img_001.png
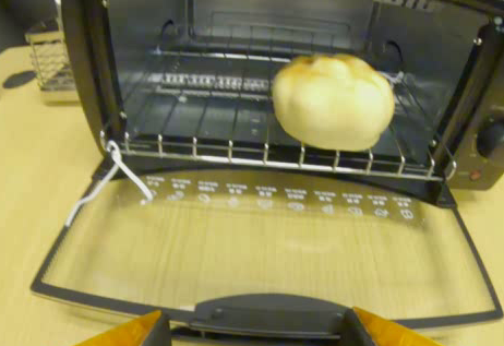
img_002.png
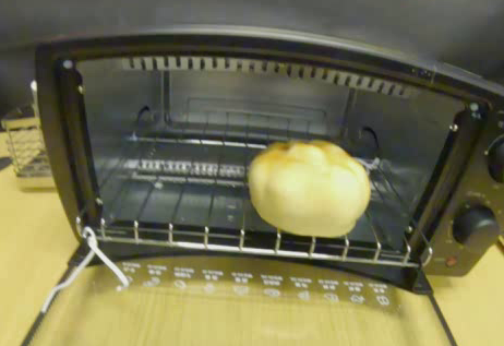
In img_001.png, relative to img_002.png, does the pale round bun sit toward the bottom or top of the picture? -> top
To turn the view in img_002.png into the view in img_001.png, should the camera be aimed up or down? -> down
